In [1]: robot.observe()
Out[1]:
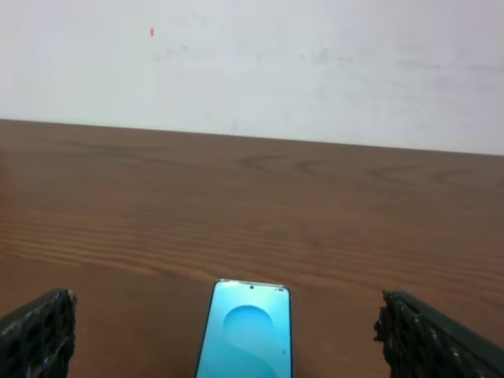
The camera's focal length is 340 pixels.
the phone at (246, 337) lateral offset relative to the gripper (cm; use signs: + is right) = 1.6
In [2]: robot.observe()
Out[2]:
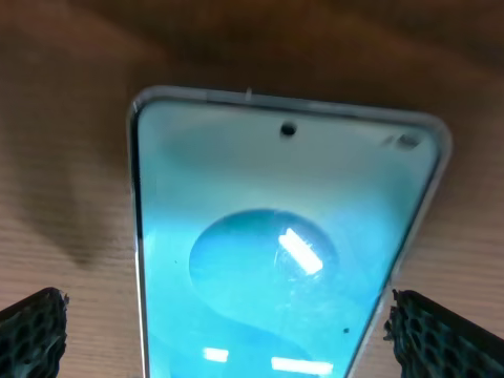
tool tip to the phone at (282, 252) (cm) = 2.3
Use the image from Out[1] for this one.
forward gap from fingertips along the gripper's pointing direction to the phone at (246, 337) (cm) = 11.8
